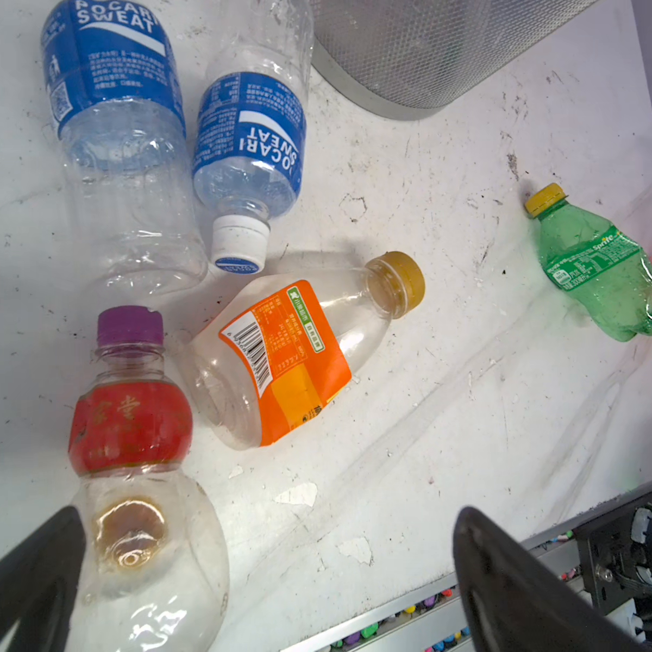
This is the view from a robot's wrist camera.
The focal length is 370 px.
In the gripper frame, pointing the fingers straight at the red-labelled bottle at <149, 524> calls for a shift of 0.048 meters to the left and 0.046 meters down.
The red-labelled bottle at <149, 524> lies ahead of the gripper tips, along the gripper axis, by 0.037 meters.
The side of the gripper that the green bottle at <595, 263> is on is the right.
